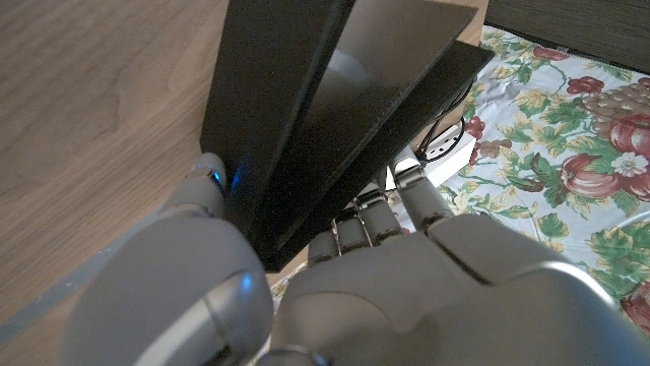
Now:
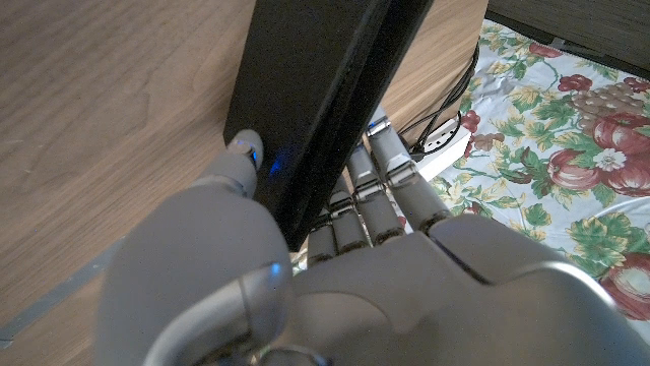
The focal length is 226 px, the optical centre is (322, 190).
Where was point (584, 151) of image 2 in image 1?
[600, 156]
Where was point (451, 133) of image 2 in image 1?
[454, 140]
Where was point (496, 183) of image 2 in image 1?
[505, 191]
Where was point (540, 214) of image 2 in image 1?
[556, 224]
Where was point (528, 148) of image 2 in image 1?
[538, 154]
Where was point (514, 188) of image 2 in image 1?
[525, 197]
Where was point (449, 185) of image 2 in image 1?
[454, 194]
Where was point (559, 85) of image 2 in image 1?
[568, 88]
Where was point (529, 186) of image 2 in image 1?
[542, 194]
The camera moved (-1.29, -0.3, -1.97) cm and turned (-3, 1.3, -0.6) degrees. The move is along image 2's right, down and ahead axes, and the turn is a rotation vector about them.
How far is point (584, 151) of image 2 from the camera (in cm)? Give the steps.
Same point in image 1: (600, 156)
Lens distortion: small
Corrected for the turn = (600, 156) rotated by (3, -1.3, 0.6) degrees = (590, 148)
Disparity in x = 590 − 584 = 6 px, too small to triangulate
Estimated depth ≈ 37.2 cm
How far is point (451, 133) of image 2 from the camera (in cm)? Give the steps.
Same point in image 1: (454, 140)
Lens distortion: small
Corrected for the turn = (454, 140) rotated by (3, -1.3, 0.6) degrees = (449, 130)
Disparity in y = 130 − 133 = -3 px, too small to triangulate
Estimated depth ≈ 40.3 cm
